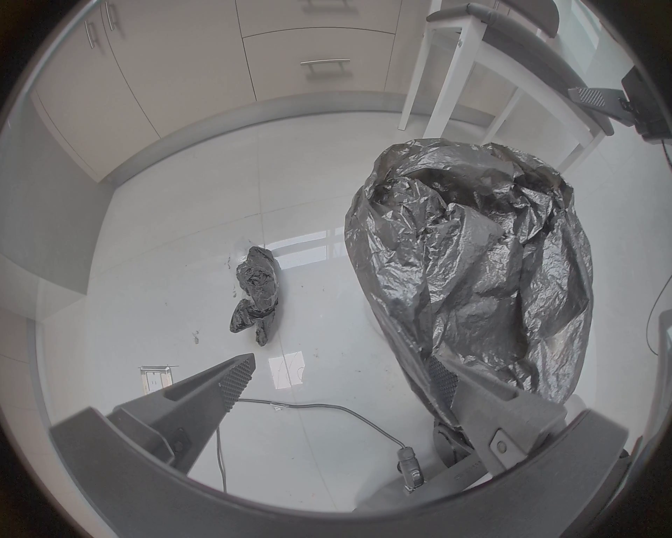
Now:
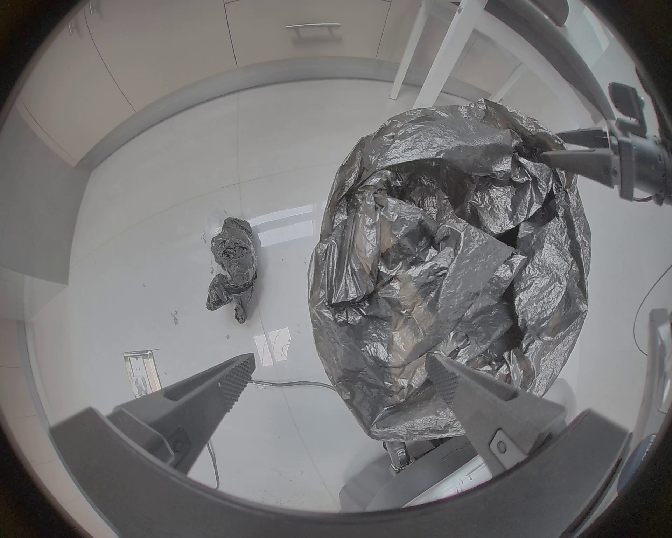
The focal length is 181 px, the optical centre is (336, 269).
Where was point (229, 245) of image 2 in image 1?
[254, 273]
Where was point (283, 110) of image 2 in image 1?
[300, 144]
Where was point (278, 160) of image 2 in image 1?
[297, 192]
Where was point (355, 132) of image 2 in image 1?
[368, 164]
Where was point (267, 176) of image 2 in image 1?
[287, 207]
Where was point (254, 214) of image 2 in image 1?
[274, 239]
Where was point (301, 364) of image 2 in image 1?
[317, 387]
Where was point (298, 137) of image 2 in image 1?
[315, 170]
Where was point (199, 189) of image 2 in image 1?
[223, 217]
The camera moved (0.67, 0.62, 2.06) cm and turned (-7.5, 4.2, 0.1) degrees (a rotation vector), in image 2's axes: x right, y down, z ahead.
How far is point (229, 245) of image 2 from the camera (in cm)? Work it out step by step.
In image 1: (254, 273)
Lens distortion: too large to triangulate
Estimated depth ~ 24.7 cm
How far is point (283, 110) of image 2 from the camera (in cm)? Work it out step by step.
In image 1: (300, 144)
Lens distortion: too large to triangulate
Estimated depth ~ 41.8 cm
